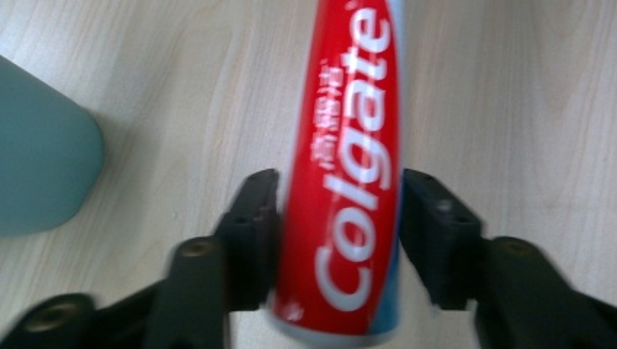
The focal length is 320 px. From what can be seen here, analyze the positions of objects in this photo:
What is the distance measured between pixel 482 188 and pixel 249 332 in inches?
4.73

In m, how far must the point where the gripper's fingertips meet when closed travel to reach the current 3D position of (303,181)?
0.035

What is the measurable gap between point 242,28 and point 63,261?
0.146 m

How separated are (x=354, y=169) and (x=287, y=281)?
0.105 ft

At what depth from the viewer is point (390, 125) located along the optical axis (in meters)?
0.081

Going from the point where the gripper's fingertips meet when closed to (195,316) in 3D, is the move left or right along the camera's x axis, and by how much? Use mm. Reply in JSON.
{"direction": "left", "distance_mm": 29}

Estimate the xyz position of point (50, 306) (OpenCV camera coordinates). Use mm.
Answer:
(-47, 24, 57)

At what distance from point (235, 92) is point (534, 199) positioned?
0.146 metres

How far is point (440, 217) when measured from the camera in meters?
0.074

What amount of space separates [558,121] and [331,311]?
137 millimetres

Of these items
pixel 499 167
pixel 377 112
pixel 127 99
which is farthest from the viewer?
pixel 127 99

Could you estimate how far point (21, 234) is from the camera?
0.478 feet

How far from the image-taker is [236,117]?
0.511 ft

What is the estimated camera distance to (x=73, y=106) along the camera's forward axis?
14.9cm

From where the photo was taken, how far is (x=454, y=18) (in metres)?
0.153

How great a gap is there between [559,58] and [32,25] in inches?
10.88

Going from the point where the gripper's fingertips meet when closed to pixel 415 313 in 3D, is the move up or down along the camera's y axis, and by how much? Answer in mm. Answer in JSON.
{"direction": "down", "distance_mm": 52}

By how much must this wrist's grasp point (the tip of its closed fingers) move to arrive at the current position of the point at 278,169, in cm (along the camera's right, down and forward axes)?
(-2.4, -0.9, 3.7)

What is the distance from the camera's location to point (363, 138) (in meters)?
0.078

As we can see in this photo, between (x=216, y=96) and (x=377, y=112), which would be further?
(x=216, y=96)

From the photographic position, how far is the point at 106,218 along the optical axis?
0.153 metres

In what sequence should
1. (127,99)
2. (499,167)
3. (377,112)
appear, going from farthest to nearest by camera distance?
(127,99)
(499,167)
(377,112)

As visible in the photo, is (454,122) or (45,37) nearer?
(454,122)

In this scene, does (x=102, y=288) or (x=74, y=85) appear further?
(x=74, y=85)

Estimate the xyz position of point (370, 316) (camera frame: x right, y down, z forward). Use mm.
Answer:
(18, 40, 88)

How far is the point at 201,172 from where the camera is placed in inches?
6.00

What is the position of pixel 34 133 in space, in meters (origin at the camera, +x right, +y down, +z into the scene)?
(-0.104, -0.016, 0.119)
